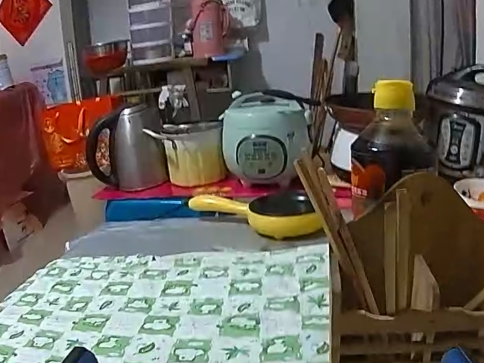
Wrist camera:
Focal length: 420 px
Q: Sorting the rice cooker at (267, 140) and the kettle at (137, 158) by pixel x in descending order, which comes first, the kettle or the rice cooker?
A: The rice cooker.
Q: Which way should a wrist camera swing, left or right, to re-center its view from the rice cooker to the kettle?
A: Left.
